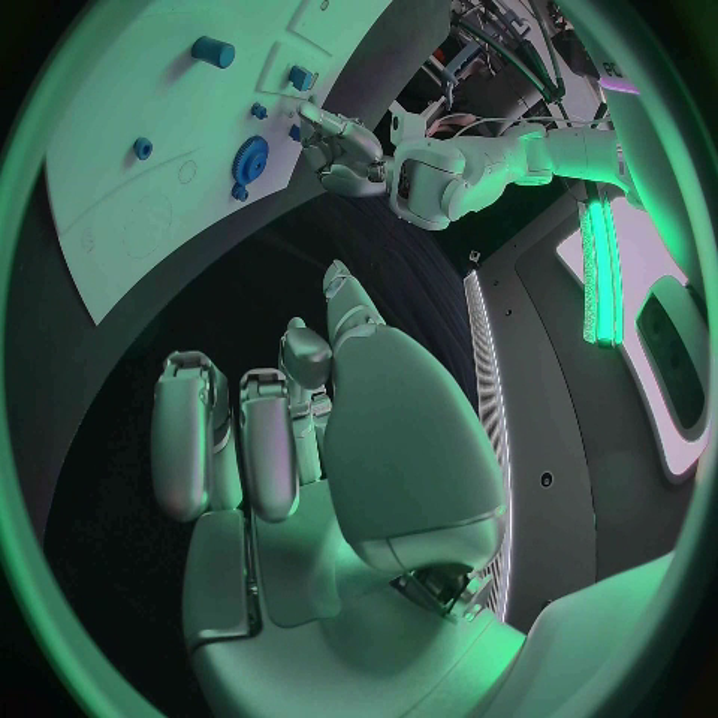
- The spot at (211, 238) or the spot at (446, 323), which one's closer? Tell me briefly.
- The closer one is the spot at (211, 238).
- Which is at a greater distance from the camera, the spot at (524, 373) or the spot at (501, 272)? Tell me briefly.
- Probably the spot at (501, 272).
- For the spot at (225, 238) and the spot at (413, 281), whose distance to the camera is larger? Tell me briefly.
- My answer is the spot at (413, 281).
- how far away is the spot at (413, 281) from the spot at (501, 272)
Round it. Tell me briefly.
- About 1.7 m, straight-line.
- Tell me how far into the scene the spot at (512, 258) sits, measured from the camera. Round it. Tell me briefly.
- I'd say 2.2 m.
